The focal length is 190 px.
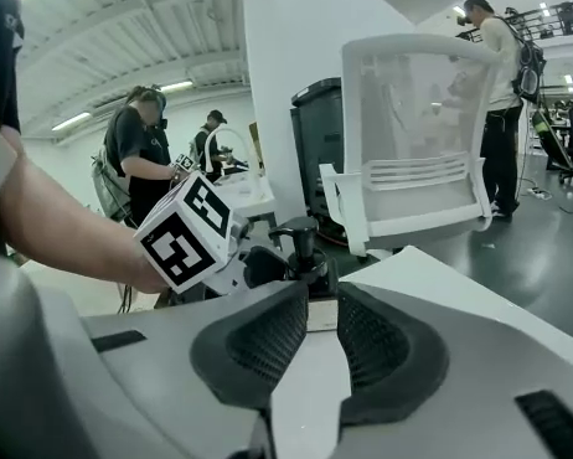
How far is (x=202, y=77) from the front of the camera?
293.8cm

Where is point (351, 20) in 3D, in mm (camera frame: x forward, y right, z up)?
(1416, 723, 2676)

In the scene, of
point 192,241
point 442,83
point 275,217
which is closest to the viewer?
point 192,241

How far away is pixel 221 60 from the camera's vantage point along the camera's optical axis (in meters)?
2.467

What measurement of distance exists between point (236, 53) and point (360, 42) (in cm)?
361.2

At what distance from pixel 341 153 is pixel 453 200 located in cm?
65.7

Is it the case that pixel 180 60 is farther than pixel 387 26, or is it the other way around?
pixel 180 60

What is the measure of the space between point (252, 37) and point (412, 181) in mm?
1545

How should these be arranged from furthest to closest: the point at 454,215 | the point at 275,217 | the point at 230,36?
the point at 230,36 → the point at 275,217 → the point at 454,215

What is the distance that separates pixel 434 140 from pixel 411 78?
188mm

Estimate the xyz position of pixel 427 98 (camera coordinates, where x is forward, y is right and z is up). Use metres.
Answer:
(0.297, 0.328, 0.303)

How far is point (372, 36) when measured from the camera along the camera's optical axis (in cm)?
22.1

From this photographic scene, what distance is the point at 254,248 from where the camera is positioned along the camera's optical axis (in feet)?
0.798

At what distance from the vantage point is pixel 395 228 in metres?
0.442

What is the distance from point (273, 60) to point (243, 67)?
2531mm

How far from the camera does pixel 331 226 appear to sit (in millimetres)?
1257

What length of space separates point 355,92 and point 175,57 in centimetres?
388.7

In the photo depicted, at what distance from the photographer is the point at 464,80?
0.232m

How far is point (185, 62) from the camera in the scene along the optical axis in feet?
7.886

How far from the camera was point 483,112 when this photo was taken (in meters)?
0.278

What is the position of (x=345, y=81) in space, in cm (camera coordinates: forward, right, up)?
(31.5, 11.9, 32.0)

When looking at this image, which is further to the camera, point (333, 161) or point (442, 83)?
point (333, 161)

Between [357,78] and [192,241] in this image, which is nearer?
[192,241]
